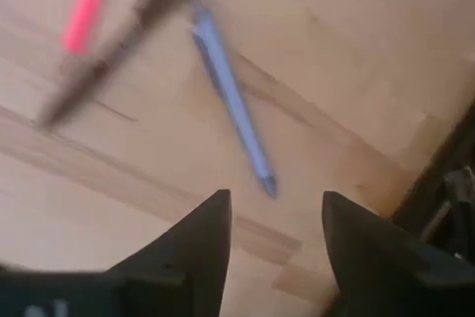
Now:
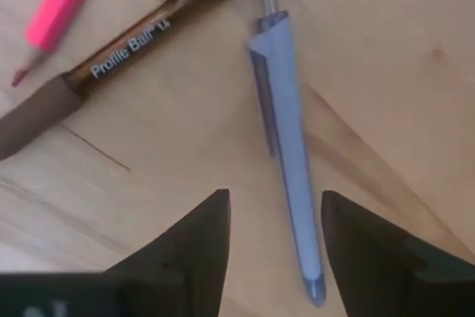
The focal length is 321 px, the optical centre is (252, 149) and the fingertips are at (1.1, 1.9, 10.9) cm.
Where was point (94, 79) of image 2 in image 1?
[105, 67]
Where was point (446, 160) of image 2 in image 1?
[341, 88]
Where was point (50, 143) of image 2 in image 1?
[87, 111]
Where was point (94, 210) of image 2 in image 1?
[117, 149]
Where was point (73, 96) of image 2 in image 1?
[94, 79]
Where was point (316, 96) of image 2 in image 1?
[240, 56]
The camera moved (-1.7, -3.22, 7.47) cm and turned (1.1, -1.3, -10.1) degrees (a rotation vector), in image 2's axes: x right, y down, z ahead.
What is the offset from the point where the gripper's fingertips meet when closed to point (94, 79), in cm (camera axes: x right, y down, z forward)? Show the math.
Same point in image 1: (105, 67)
Lens distortion: small
Corrected for the turn = (105, 67) rotated by (-1.1, 1.3, 10.1) degrees = (130, 51)
Disparity in x = 130 - 94 = 36 px
Pixels from centre = 130 - 252 = -122 px
Depth = (focal length · move right - pixels from centre · move ahead) / disparity = (321 · (-1.7) - (-122) · 7.47) / 36 = (-545.7 - (-911.34)) / 36 = 365.64 / 36 = 10.2 cm
Right of the camera = (x - centre x) · depth / focal length = (94 - 252) · 10.2 / 321 = -5.0 cm
Down from the camera = (y - centre y) · depth / focal length = (79 - 149) · 10.2 / 321 = -2.2 cm
From the fingertips = (right, down, depth) - fingertips = (-5.0, -2.2, 10.2) - (1.1, 1.9, 10.9) = (-6.1, -4.1, -0.7) cm
Would the fingertips close on that exact spot? no
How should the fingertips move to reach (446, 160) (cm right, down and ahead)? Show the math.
Same point in image 1: (341, 88)
Lens distortion: small
Corrected for the turn = (341, 88) rotated by (-1.1, 1.3, 10.1) degrees = (357, 111)
Disparity in x = 357 - 446 = -89 px
Pixels from centre = 357 - 252 = 105 px
Depth = (focal length · move right - pixels from centre · move ahead) / disparity = (321 · (-1.7) - 105 · 7.47) / (-89) = (-545.7 - 784.35) / (-89) = -1330.05 / (-89) = 14.9 cm
Right of the camera = (x - centre x) · depth / focal length = (446 - 252) · 14.9 / 321 = 9.0 cm
Down from the camera = (y - centre y) · depth / focal length = (160 - 149) · 14.9 / 321 = 0.5 cm
From the fingertips = (right, down, depth) - fingertips = (9.0, 0.5, 14.9) - (1.1, 1.9, 10.9) = (7.9, -1.4, 4.0) cm
Would the fingertips close on that exact spot? no
